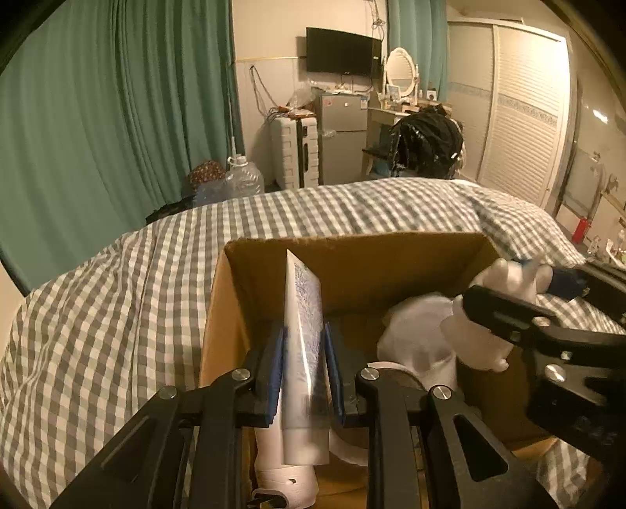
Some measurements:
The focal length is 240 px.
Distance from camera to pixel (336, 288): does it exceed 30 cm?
nope

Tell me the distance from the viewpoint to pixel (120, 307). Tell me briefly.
Looks like 19.6 cm.

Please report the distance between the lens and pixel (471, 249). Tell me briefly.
Roughly 17.5 cm from the viewpoint.

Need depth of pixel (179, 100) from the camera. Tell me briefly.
I'd say 140.8 cm.

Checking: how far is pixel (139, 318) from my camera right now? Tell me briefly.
I'd say 20.0 cm.

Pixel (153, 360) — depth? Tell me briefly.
It's 17.4 cm away.

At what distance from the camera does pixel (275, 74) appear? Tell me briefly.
Approximately 145.5 cm.

